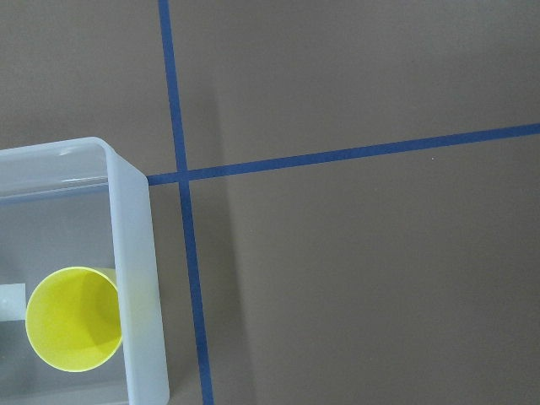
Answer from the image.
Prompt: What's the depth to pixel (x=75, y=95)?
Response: Its depth is about 39.0 centimeters.

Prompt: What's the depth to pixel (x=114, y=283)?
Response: Its depth is about 29.5 centimeters.

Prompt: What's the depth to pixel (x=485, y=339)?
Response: Its depth is about 36.4 centimeters.

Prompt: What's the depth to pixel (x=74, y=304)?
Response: Its depth is about 34.6 centimeters.

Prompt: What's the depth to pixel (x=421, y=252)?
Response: Its depth is about 37.1 centimeters.

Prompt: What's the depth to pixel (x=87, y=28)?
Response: Its depth is about 39.5 centimeters.

